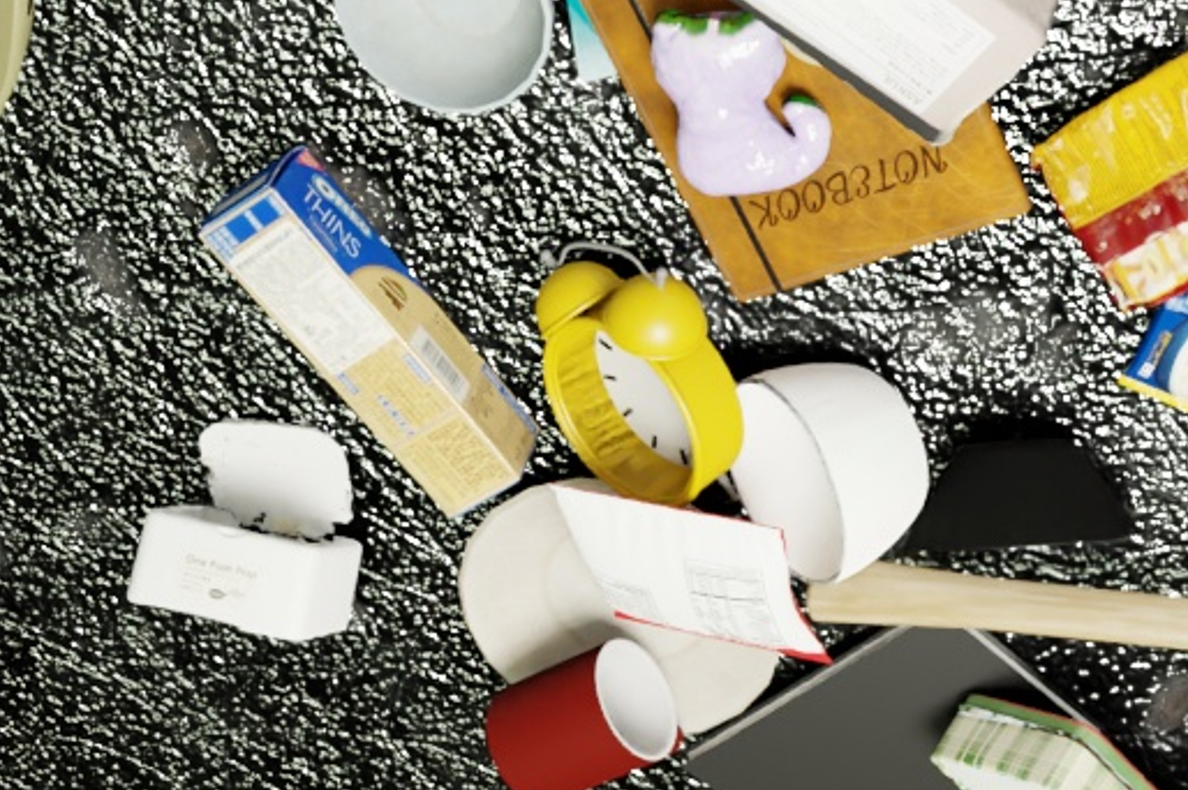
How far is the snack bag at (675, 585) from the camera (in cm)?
112.9
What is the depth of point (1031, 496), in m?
1.077
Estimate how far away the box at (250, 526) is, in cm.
120.2
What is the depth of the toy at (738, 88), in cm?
100.6
